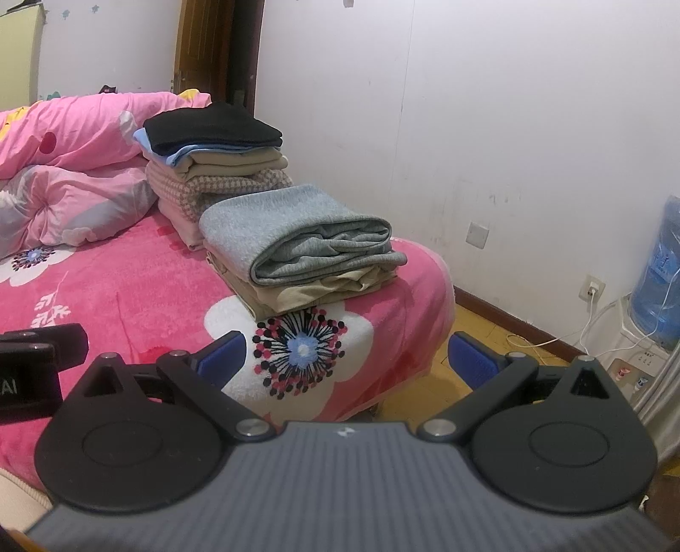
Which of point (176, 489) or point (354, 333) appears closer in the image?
point (176, 489)

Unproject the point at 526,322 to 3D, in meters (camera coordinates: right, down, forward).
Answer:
(0.728, 0.238, 1.122)

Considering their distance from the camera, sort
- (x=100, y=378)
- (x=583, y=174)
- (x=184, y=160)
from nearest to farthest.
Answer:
(x=100, y=378) → (x=184, y=160) → (x=583, y=174)

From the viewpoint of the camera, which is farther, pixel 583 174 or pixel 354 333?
pixel 583 174

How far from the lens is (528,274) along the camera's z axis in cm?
106.7

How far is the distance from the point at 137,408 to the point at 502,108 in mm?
1226

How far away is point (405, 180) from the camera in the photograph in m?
1.32

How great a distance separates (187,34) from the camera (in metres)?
1.56

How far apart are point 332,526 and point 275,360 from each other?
0.35 metres

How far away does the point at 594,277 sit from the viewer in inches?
34.95

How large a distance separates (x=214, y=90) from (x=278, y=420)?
2.31 meters

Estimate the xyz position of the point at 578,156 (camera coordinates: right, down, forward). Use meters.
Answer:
(0.781, -0.363, 0.812)

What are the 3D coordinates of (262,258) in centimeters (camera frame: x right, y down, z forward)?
(-9.6, -0.6, 35.6)

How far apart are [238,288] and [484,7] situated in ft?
4.13

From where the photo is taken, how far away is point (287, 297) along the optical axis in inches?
14.82

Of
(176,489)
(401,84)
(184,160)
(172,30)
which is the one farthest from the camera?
(172,30)

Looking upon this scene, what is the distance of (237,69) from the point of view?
1950 millimetres

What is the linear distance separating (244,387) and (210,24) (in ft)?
8.46

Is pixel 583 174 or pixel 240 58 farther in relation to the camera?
pixel 240 58

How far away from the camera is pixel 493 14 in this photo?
803mm

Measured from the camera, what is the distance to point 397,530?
0.03 meters

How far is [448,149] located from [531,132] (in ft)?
1.12

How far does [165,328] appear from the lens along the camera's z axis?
0.35 metres
